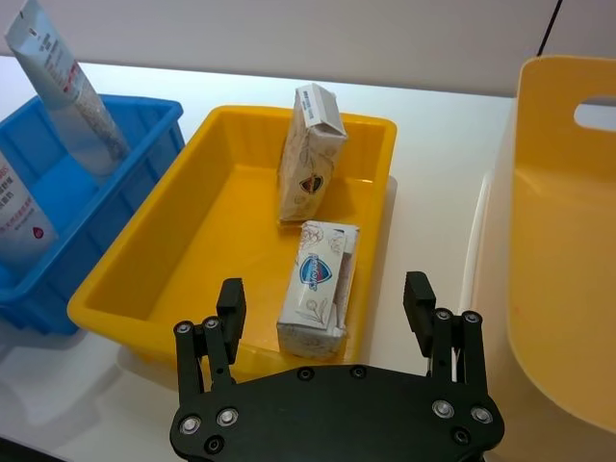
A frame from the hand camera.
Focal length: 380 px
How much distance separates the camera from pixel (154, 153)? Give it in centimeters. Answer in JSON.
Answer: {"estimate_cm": 35.7}
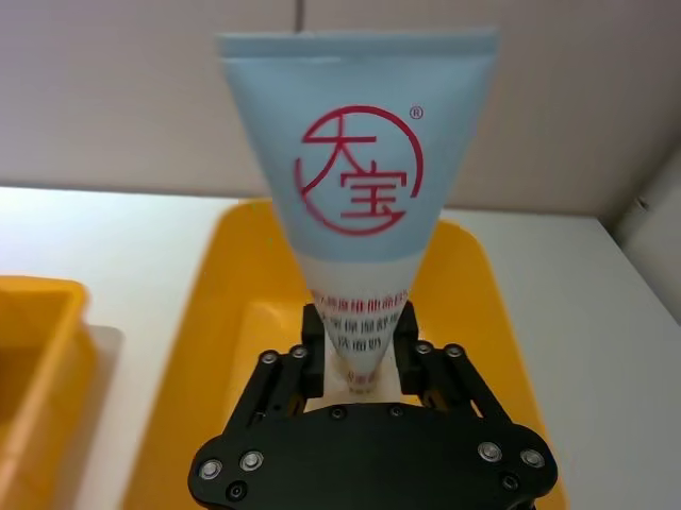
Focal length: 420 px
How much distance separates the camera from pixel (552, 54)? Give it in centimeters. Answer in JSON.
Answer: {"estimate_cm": 39.3}
